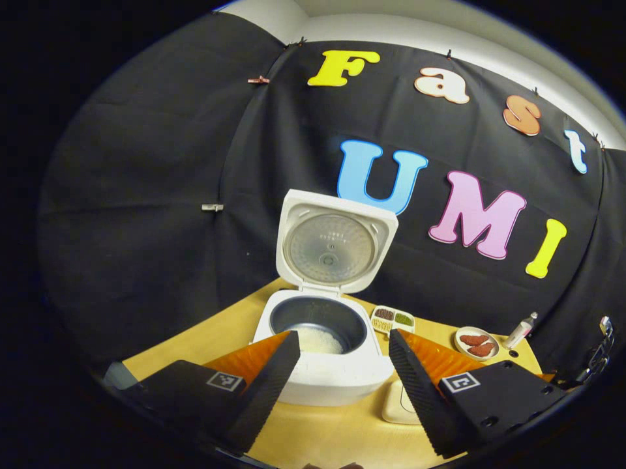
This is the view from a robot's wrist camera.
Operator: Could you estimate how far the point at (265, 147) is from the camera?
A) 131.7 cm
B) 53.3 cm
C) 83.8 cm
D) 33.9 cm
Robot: C
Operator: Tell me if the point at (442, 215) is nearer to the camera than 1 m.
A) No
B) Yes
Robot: B
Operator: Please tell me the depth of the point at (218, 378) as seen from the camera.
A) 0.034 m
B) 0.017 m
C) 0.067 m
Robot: C
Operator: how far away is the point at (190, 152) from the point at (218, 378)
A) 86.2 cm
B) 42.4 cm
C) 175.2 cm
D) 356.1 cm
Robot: A
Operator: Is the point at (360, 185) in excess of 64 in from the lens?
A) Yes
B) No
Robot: B
